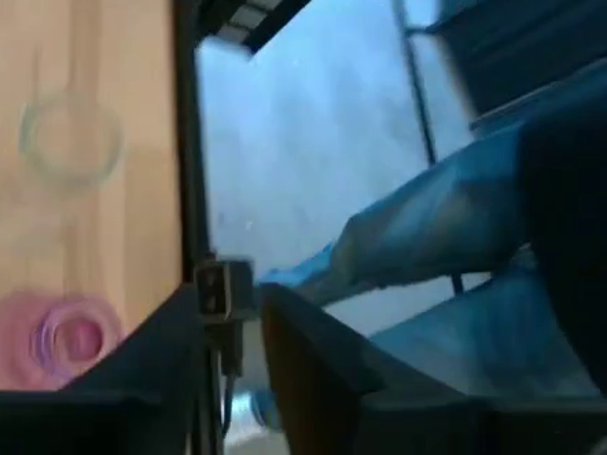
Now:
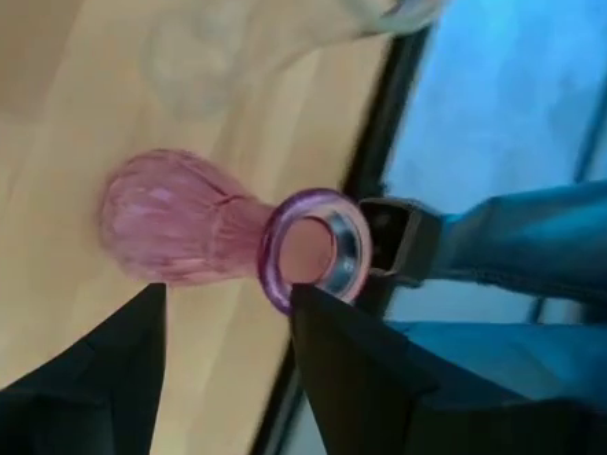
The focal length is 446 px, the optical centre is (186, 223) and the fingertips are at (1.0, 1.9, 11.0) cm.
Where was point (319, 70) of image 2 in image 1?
[127, 180]
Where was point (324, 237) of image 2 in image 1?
[78, 329]
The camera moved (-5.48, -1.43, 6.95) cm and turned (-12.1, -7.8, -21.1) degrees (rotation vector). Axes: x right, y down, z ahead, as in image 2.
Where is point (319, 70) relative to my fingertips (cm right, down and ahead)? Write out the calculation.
Same point in image 1: (127, 180)
Lens distortion: small
With the camera's turn undone = (127, 180) rotated by (12.1, 7.8, 21.1) degrees = (223, 76)
Shift in x = 223 - 319 = -96 px
Pixels from centre = 223 - 186 = 37 px
Depth = (focal length * move right - pixels from centre * move ahead) / shift = (446 * (-5.48) - 37 * 6.95) / (-96) = (-2444.08 - 257.15) / (-96) = -2701.23 / (-96) = 28.1 cm
Right of the camera = (x - centre x) * depth / focal length = (319 - 186) * 28.1 / 446 = 8.4 cm
Down from the camera = (y - centre y) * depth / focal length = (70 - 223) * 28.1 / 446 = -9.6 cm
Offset = (right, down, depth) - fingertips = (8.4, -9.6, 28.1) - (1.0, 1.9, 11.0) = (7.4, -11.5, 17.1) cm
Between the fingers? no
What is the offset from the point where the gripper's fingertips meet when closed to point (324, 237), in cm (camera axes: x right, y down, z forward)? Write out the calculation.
Same point in image 1: (78, 329)
Lens distortion: small
With the camera's turn undone = (78, 329) rotated by (12.1, 7.8, 21.1) degrees = (128, 201)
Shift in x = 128 - 324 = -196 px
Pixels from centre = 128 - 186 = -58 px
Depth = (focal length * move right - pixels from centre * move ahead) / shift = (446 * (-5.48) - (-58) * 6.95) / (-196) = (-2444.08 - (-403.1)) / (-196) = -2040.98 / (-196) = 10.4 cm
Right of the camera = (x - centre x) * depth / focal length = (324 - 186) * 10.4 / 446 = 3.2 cm
Down from the camera = (y - centre y) * depth / focal length = (237 - 223) * 10.4 / 446 = 0.3 cm
Offset = (right, down, depth) - fingertips = (3.2, 0.3, 10.4) - (1.0, 1.9, 11.0) = (2.2, -1.6, -0.6) cm
Between the fingers? maybe
